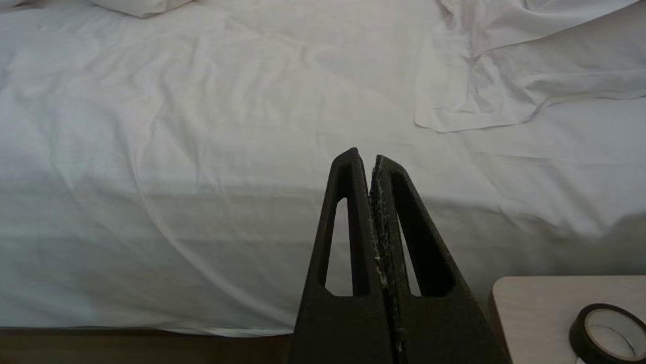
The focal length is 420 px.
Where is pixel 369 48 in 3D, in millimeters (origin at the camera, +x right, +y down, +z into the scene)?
(60, -173, 548)

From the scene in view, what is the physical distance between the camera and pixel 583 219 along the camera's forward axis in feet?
1.282

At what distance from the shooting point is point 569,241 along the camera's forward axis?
403 millimetres

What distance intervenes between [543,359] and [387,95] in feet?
0.952

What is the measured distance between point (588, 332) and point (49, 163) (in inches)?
19.95

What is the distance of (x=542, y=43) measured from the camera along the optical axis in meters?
0.418

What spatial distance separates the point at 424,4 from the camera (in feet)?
2.160

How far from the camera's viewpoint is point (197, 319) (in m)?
0.515

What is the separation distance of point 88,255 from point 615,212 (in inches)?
21.13

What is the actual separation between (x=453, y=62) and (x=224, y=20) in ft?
1.196

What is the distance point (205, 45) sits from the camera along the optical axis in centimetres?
57.2

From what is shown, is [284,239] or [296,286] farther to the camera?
[296,286]

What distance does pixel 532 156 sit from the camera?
399 millimetres

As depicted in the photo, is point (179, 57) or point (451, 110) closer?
point (451, 110)

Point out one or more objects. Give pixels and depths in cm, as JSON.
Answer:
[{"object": "tape roll", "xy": [614, 340], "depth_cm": 31.7}, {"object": "side table", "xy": [539, 314], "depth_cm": 34.2}]

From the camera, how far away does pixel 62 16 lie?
693 mm

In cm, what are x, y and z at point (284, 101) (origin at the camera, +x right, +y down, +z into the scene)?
(-4.3, -8.7, 46.3)
